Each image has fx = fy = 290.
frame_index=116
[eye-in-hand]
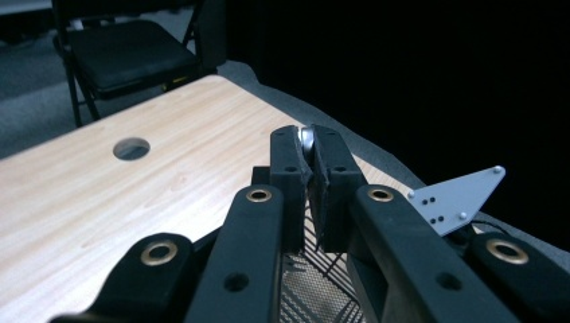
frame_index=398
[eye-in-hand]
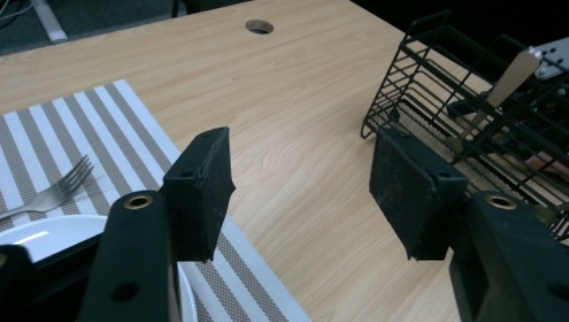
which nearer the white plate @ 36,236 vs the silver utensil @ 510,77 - The silver utensil.
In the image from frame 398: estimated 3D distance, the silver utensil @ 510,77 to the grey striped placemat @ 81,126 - 39.6 centimeters.
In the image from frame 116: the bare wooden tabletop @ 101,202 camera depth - 35.7 centimeters.
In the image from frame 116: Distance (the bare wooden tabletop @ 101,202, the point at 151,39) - 97.7 centimeters.
